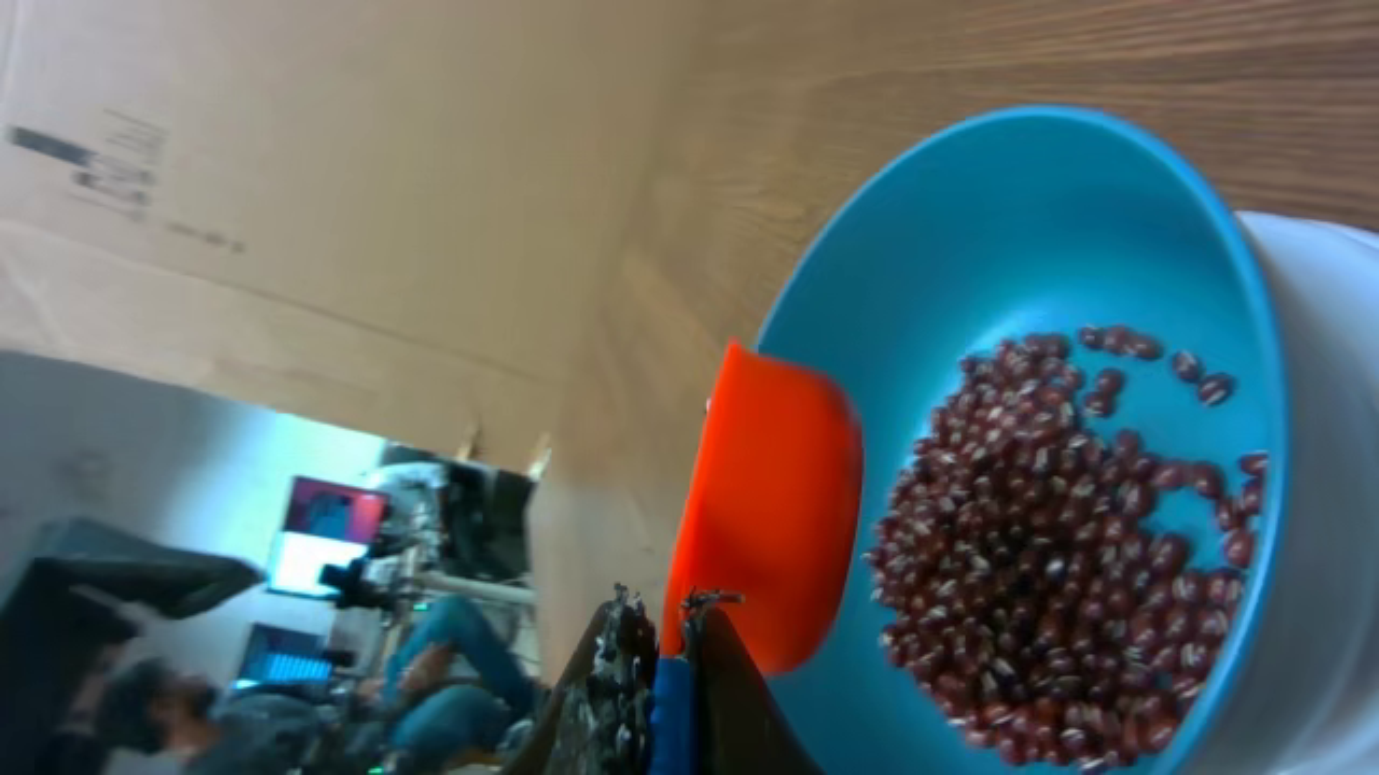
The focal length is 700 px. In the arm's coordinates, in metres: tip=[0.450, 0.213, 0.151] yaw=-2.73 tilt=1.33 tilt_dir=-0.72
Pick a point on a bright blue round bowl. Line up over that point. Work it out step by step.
Bright blue round bowl: pixel (1041, 224)
Spot straight below the gripper: (1184, 733)
Error right in the image ~ 0.025 m (measured parallel to the ground, though from here the point appears left of the landing spot)
Error up in the image ~ 0.117 m
Image right, in the arm's axes = (cos(yaw), sin(yaw)) = (cos(-2.73), sin(-2.73)) = (-0.916, -0.400)
Image up, in the arm's axes = (-sin(yaw), cos(yaw)) = (0.400, -0.916)
Move = error right * image right + error up * image up = 0.025 * (-0.916, -0.400) + 0.117 * (0.400, -0.916) = (0.024, -0.117) m
Goal = tip + move = (0.450, 0.213) + (0.024, -0.117) = (0.474, 0.096) m
Distance to move = sqrt(0.024**2 + (-0.117)**2) = 0.119 m
Lined up before moving (within 0.02 m)? 0.119 >= 0.02, so no
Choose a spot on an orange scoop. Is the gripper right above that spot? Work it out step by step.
Orange scoop: pixel (768, 526)
Spot straight below the gripper: (1184, 733)
Error right in the image ~ 0.000 m
Error up in the image ~ 0.022 m
Image right, in the arm's axes = (cos(yaw), sin(yaw)) = (cos(-2.73), sin(-2.73)) = (-0.916, -0.400)
Image up, in the arm's axes = (-sin(yaw), cos(yaw)) = (0.400, -0.916)
Move = error right * image right + error up * image up = 0.000 * (-0.916, -0.400) + 0.022 * (0.400, -0.916) = (0.009, -0.020) m
Goal = tip + move = (0.450, 0.213) + (0.009, -0.020) = (0.459, 0.193) m
Distance to move = sqrt(0.009**2 + (-0.020)**2) = 0.022 m
Lined up (within 0.02 m)? 0.022 >= 0.02, so no
